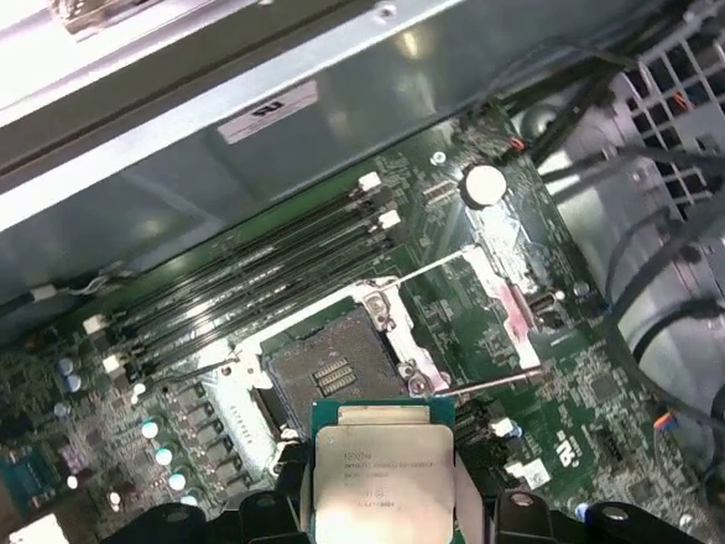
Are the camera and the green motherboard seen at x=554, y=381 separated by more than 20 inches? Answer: No.
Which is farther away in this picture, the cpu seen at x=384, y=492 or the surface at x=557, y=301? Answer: The surface at x=557, y=301.
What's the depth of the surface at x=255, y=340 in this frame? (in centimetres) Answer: 24.8 centimetres.
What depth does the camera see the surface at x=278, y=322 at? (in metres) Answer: 0.249 metres.
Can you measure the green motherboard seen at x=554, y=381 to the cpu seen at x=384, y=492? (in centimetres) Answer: 14.7 centimetres.
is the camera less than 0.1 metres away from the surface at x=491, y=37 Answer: No.
